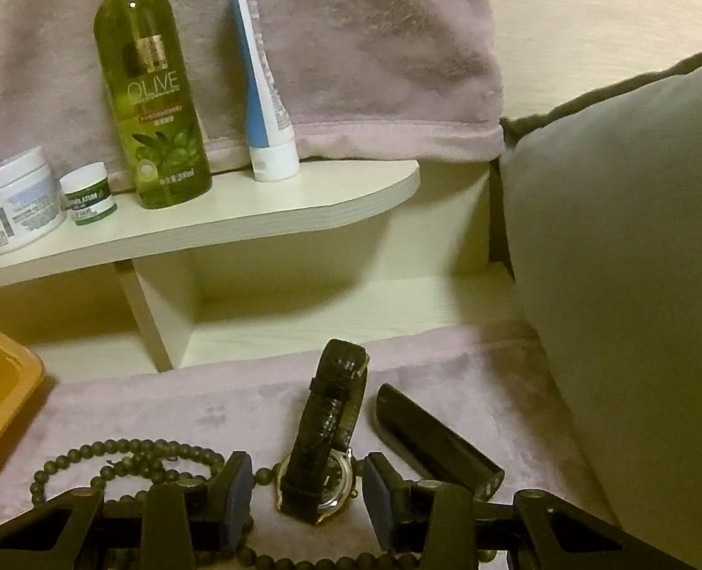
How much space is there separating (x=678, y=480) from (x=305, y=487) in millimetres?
148

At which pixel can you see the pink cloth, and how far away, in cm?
[194,393], 26.6 cm

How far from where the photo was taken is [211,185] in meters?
0.286

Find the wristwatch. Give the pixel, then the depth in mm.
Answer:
(324, 450), 182 mm

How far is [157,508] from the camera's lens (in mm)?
74

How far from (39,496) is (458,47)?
0.357m

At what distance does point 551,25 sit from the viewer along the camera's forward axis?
292 mm

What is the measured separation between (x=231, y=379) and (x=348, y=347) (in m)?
0.110

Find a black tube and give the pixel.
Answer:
(435, 438)

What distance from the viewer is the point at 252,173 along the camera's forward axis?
29.9 cm

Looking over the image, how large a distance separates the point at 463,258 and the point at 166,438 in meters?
0.245

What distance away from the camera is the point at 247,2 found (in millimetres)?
224

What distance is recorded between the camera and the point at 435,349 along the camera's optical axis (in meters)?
0.279

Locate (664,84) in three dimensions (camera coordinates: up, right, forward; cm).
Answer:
(9.3, 14.0, 16.4)

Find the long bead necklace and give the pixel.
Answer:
(130, 463)

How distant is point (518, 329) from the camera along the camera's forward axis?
28.4 cm

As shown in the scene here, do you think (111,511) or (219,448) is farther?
(219,448)

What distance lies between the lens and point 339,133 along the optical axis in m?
0.289

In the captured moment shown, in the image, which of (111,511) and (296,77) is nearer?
(111,511)

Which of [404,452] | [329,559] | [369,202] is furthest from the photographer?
[369,202]

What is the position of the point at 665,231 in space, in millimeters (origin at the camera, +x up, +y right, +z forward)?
(23, 114, 145)
